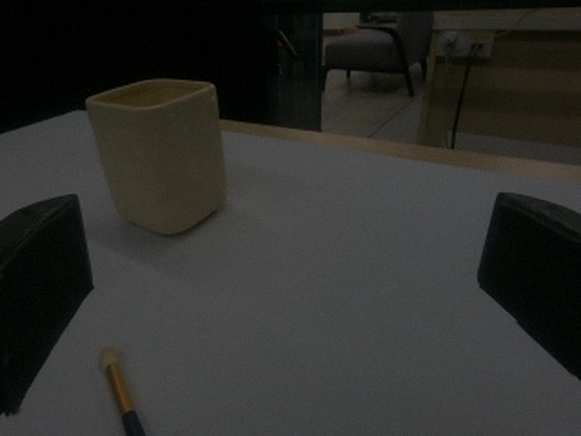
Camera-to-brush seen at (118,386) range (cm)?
19.5 cm.
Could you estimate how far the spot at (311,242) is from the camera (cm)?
31.4 cm.
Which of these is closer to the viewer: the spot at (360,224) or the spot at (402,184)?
The spot at (360,224).
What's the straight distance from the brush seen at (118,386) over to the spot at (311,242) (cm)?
17.2 cm.
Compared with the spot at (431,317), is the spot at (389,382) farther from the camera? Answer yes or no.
No.
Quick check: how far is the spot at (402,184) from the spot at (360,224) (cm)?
8.8 cm.
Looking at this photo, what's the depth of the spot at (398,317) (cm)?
24.1 cm.
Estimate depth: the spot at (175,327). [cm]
23.9 cm.
